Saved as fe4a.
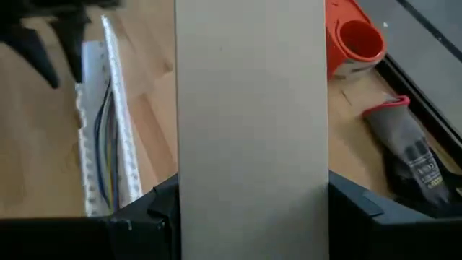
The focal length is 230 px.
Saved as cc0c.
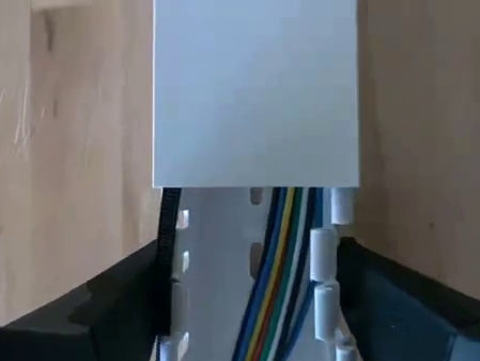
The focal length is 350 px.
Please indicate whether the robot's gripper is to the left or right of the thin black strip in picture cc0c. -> right
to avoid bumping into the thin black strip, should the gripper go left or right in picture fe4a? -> left
